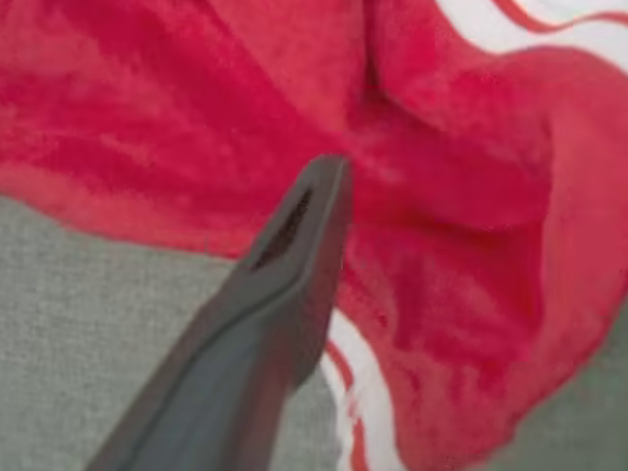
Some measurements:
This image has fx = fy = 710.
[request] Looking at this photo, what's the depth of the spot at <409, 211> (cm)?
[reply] 13.2 cm
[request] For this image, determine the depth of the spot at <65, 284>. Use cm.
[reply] 17.8 cm
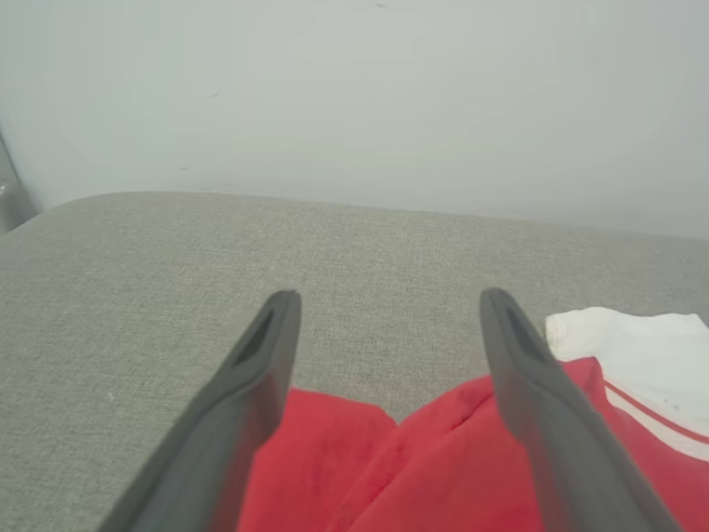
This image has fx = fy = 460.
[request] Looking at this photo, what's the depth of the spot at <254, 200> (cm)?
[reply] 47.6 cm
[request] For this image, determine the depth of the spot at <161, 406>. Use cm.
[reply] 24.6 cm
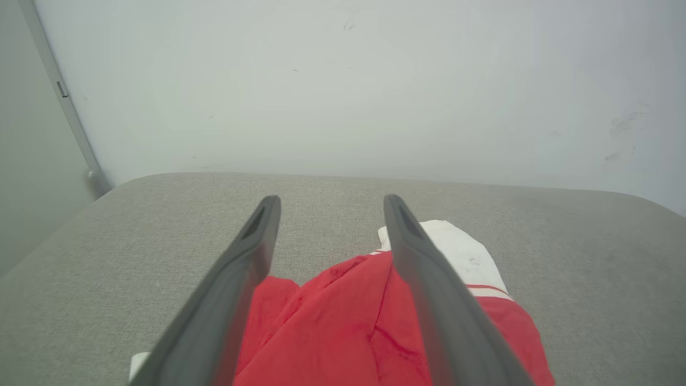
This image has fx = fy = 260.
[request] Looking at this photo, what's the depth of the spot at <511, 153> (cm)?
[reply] 67.4 cm
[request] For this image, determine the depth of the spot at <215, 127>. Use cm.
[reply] 64.5 cm
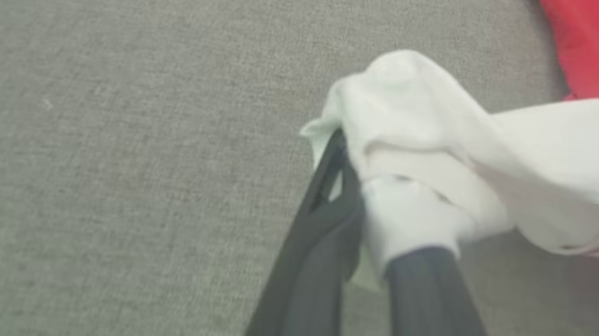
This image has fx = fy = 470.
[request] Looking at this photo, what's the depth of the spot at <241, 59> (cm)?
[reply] 21.6 cm
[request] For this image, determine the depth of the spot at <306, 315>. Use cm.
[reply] 6.5 cm
